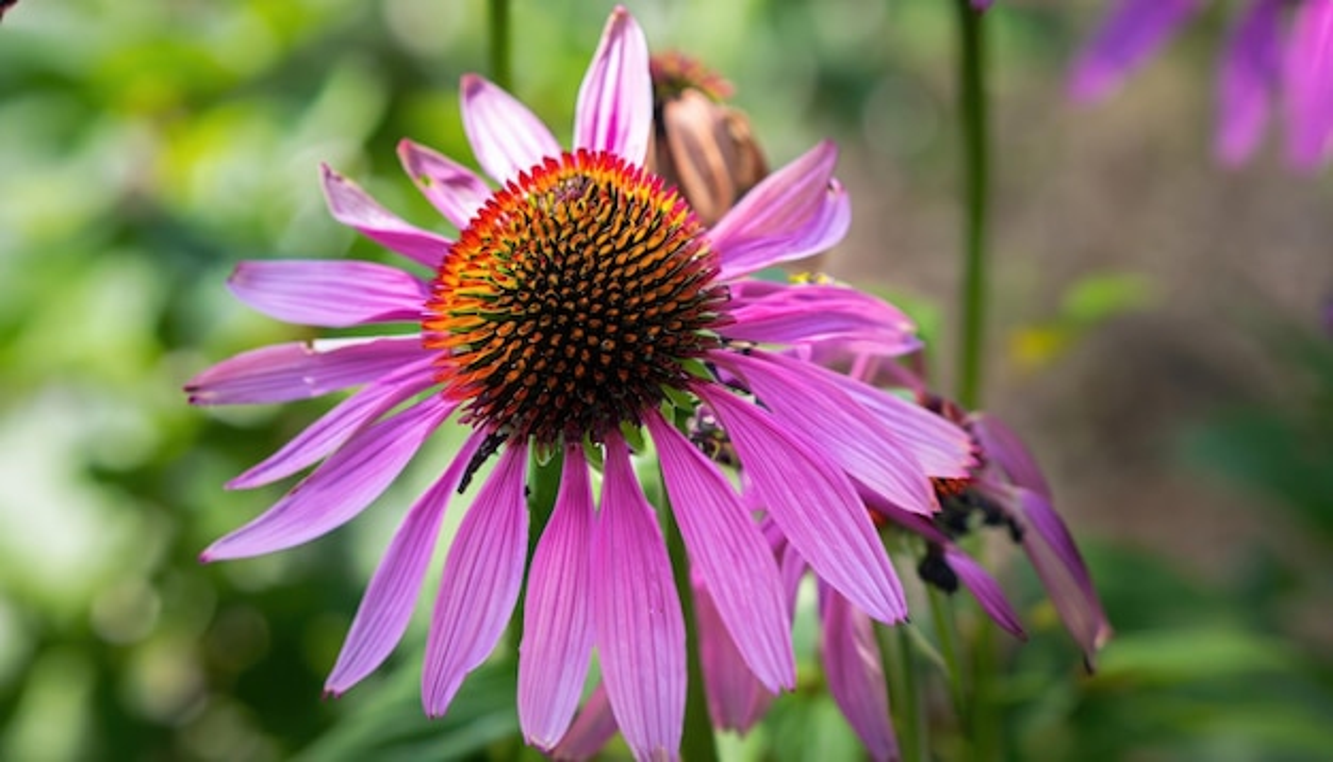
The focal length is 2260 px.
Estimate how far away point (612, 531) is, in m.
0.262
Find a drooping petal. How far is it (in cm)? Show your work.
Pixel: (558, 611)
Endpoints: (541, 748), (578, 445)
Size in the image = √((578 - 541)² + (748 - 445)²) = 305 px
Actual size ≈ 3.4 cm
Depth = focal length · actual size / size in the image = 2260 · 3.4 / 305 = 25.2 cm
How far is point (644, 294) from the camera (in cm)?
27.4
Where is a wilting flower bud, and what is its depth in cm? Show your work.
Pixel: (701, 137)
Endpoints: (667, 54), (729, 207)
Size in the image = √((729 - 667)² + (207 - 54)²) = 165 px
Actual size ≈ 2.3 cm
Depth = focal length · actual size / size in the image = 2260 · 2.3 / 165 = 31.5 cm
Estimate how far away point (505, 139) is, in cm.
29.3
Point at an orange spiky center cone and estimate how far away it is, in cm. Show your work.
Pixel: (573, 301)
Endpoints: (463, 403), (682, 201)
Size in the image = √((682 - 463)² + (403 - 201)²) = 298 px
Actual size ≈ 3.7 cm
Depth = focal length · actual size / size in the image = 2260 · 3.7 / 298 = 28.1 cm
